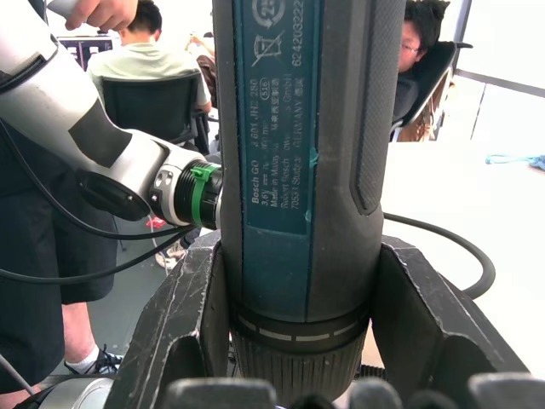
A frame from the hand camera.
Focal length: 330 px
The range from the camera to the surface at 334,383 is 3.4 inches.
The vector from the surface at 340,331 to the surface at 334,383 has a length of 0.8 inches.
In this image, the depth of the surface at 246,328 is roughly 3.2 inches.
